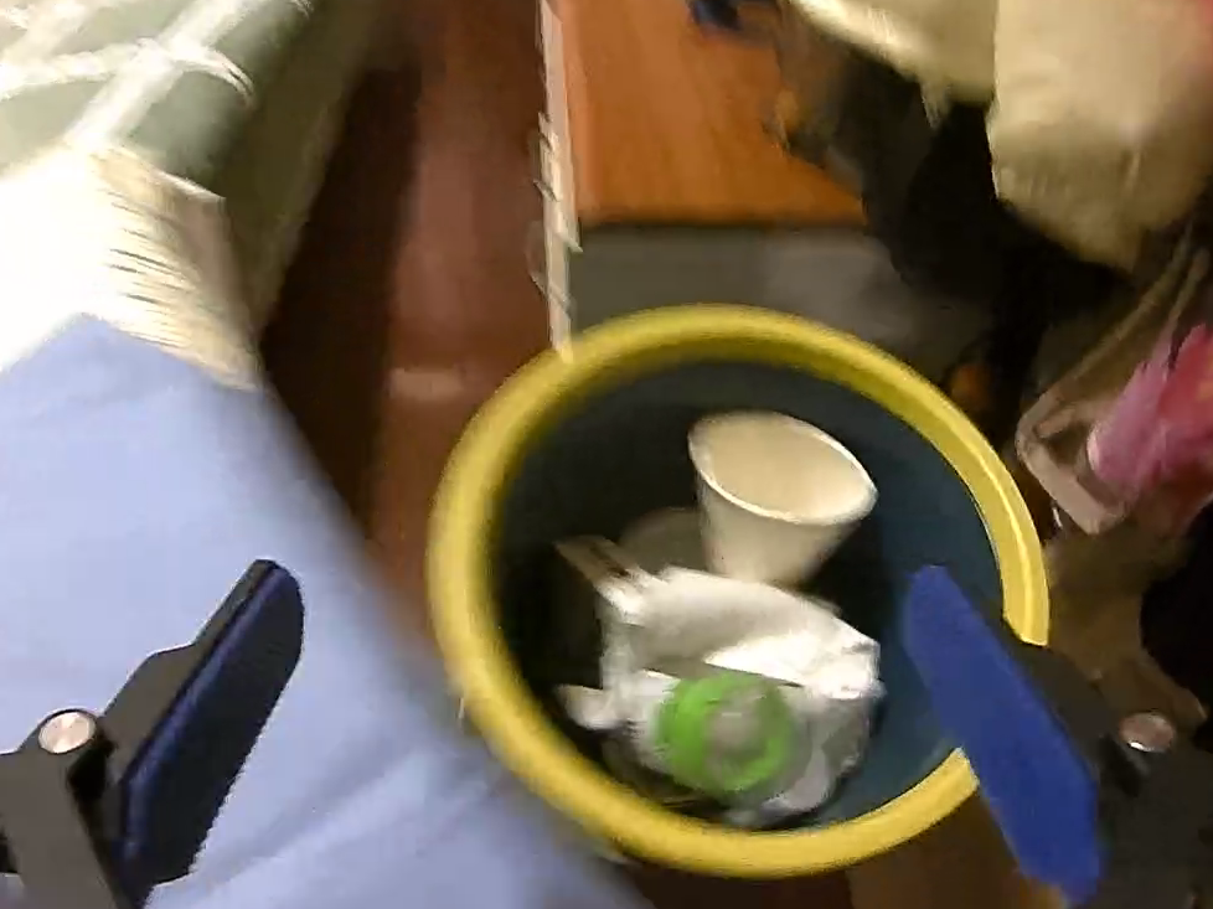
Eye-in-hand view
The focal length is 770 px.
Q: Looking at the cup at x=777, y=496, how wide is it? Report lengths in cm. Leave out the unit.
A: 8.1
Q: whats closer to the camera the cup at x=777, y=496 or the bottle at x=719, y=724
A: bottle
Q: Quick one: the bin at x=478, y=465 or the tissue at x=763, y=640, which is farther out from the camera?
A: tissue
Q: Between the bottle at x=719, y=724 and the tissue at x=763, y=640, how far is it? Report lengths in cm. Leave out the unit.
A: 5.7
